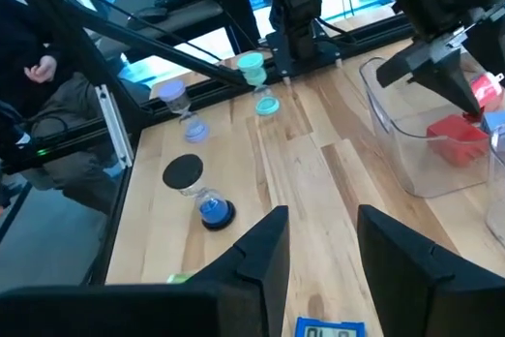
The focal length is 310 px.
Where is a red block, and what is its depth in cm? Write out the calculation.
Pixel: (458, 154)
Edges: (433, 125), (480, 156)
Span in pixels = sqrt((480 - 433)**2 + (156 - 125)**2) = 56 px
Actual span ~ 6.7 cm
Depth = focal length * actual span / span in pixels = 310 * 6.7 / 56 = 37.1 cm
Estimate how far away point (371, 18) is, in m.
0.711
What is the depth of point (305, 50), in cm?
60.2
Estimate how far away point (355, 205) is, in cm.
38.0
